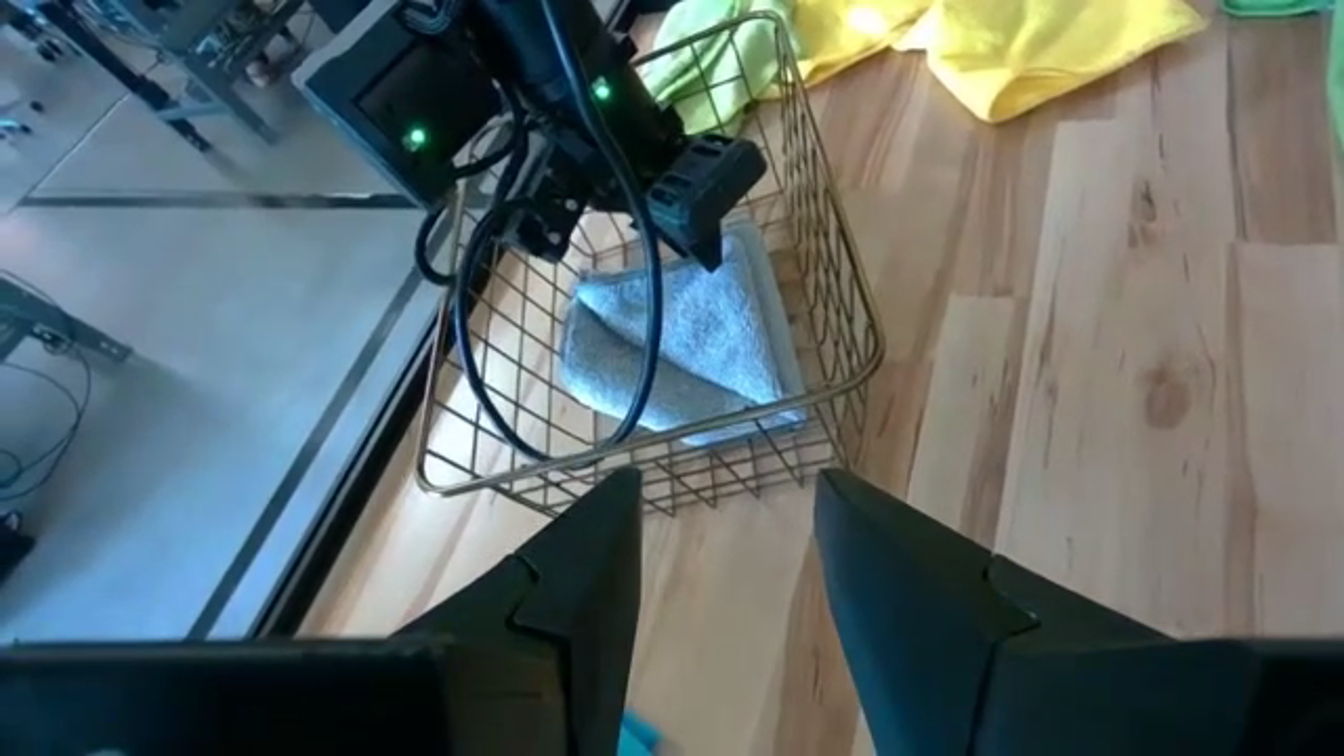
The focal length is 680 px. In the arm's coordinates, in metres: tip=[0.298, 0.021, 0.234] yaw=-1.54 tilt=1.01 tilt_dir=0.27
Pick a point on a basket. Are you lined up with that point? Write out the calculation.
Basket: pixel (794, 187)
Going straight down, the gripper lands at: (902, 733)
Gap right in the picture ≈ -0.008 m
Gap up in the picture ≈ 0.364 m
Picture right, in the arm's axes = (cos(yaw), sin(yaw)) = (cos(-1.54), sin(-1.54)) = (0.031, -1.000)
Picture up, in the arm's axes = (-sin(yaw), cos(yaw)) = (1.000, 0.031)
Move = gap right × picture right + gap up × picture up = -0.008 × (0.031, -1.000) + 0.364 × (1.000, 0.031) = (0.364, 0.019) m
Goal = tip + move = (0.298, 0.021) + (0.364, 0.019) = (0.662, 0.040) m
Length of the move = √(0.364² + 0.019²) = 0.364 m
Lined up (within 0.02 m)? 0.364 ≥ 0.02, so no
